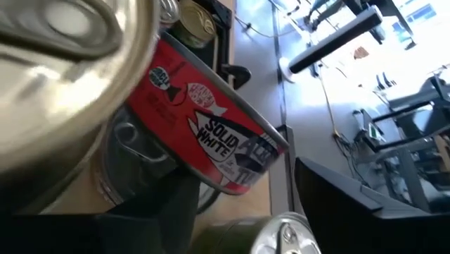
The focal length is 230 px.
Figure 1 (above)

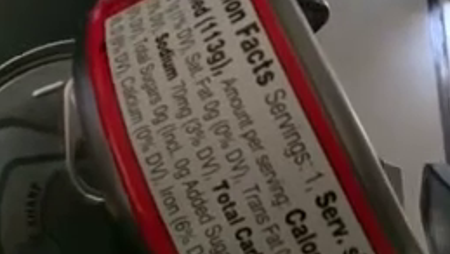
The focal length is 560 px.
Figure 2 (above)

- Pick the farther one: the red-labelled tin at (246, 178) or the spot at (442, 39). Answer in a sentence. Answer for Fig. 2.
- The spot at (442, 39) is deeper.
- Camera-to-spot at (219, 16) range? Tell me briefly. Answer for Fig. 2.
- Estimated at 0.3 feet.
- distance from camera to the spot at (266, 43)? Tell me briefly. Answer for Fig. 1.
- Around 7.8 feet.
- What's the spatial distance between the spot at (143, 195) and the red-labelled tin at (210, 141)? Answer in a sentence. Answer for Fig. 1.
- They're about 0.1 feet apart.
